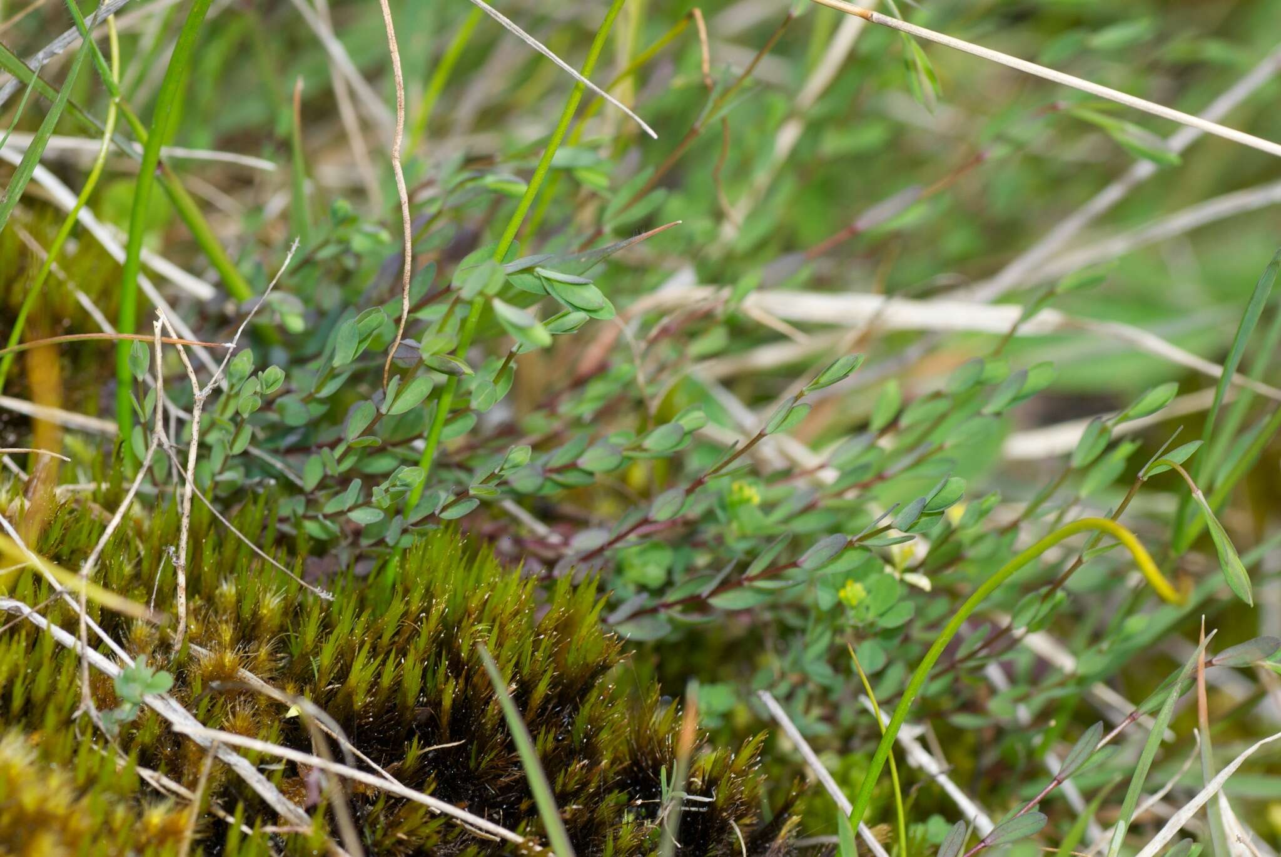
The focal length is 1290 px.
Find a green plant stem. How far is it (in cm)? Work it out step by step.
Pixel: (965, 615)
Edges: (849, 815), (1118, 526)
Size in the image = sqrt((1118 - 849)**2 + (815 - 526)**2) = 395 px
Physical size ~ 4.5 cm
Distance = focal length * physical size / size in the image = 1290 * 4.5 / 395 = 14.7 cm
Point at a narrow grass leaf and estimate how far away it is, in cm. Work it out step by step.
Pixel: (530, 761)
Edges: (482, 643), (567, 856)
Size in the image = sqrt((567 - 482)**2 + (856 - 643)**2) = 229 px
Physical size ~ 2.5 cm
Distance = focal length * physical size / size in the image = 1290 * 2.5 / 229 = 14.1 cm
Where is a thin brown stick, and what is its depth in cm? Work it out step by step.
Pixel: (195, 442)
Edges: (176, 650), (295, 239)
Size in the image = sqrt((295 - 176)**2 + (650 - 239)**2) = 428 px
Physical size ~ 5.3 cm
Distance = focal length * physical size / size in the image = 1290 * 5.3 / 428 = 16.0 cm
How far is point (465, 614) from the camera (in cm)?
16.9
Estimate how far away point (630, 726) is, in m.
0.174
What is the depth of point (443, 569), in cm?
17.2
